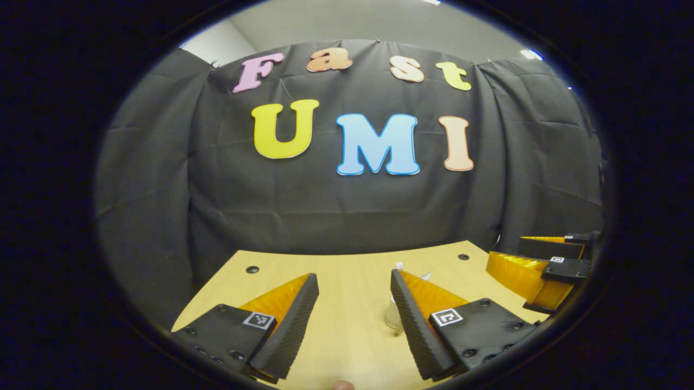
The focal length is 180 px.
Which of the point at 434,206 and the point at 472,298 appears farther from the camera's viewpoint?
the point at 434,206

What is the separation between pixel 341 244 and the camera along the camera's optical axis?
809 millimetres

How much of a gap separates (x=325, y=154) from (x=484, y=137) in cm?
86.9

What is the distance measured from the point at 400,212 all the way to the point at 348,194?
0.880 ft

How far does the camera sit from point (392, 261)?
681mm

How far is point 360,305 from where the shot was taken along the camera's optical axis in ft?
1.402

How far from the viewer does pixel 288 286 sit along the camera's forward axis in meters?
0.107

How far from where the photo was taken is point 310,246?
803 mm

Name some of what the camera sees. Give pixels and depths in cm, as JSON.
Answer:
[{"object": "cup", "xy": [390, 315], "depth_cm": 33.7}]

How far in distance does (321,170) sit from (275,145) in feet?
0.847

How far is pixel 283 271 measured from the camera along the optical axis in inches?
23.80

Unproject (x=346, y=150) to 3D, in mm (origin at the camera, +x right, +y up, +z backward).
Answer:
(-5, 246, -740)

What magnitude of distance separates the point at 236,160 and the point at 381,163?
2.339 ft

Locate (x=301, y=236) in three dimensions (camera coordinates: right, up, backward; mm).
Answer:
(-224, -199, -793)

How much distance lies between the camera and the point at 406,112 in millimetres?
718

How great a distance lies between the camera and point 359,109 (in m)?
0.711

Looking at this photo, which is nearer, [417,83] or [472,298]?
[472,298]
